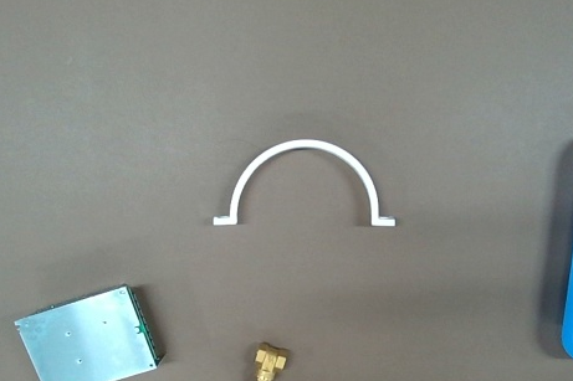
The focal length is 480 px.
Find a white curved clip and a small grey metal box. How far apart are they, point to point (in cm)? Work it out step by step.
White curved clip: pixel (306, 143), depth ≈ 50.9 cm
Small grey metal box: pixel (90, 341), depth ≈ 52.6 cm
Gap across the image ≈ 31.9 cm
Depth gap = 52.6 − 50.9 = 1.7 cm
Straight-line distance = √(gap across the image² + depth gap²) = √(31.9² + 1.7²) = 31.9 cm
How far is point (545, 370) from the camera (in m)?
0.589
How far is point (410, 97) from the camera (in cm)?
52.7
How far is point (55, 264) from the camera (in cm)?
54.6
